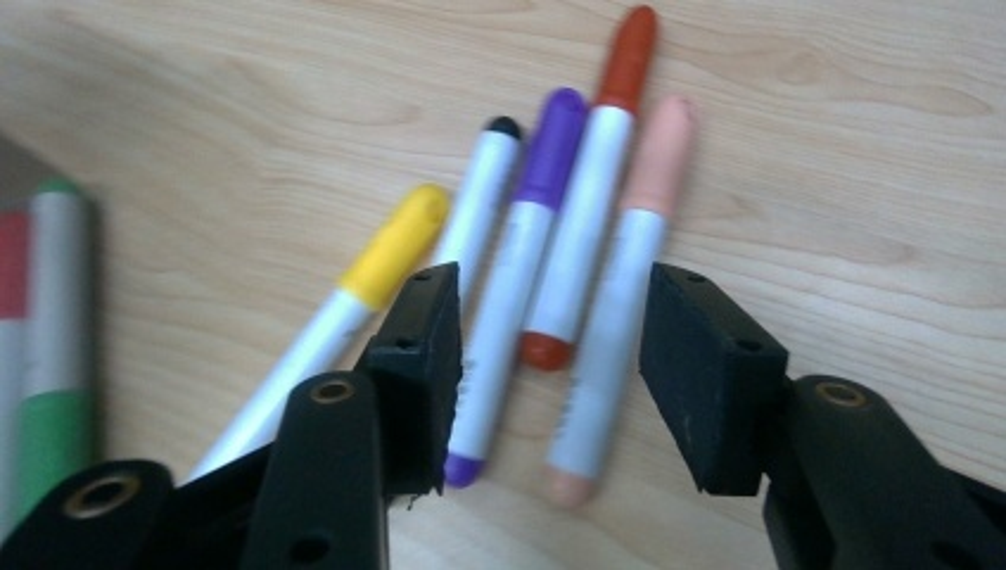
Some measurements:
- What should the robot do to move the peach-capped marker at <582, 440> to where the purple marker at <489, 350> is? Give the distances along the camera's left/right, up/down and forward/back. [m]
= left 0.026; up 0.023; forward 0.012
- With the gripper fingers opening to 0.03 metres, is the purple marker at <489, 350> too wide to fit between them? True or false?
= false
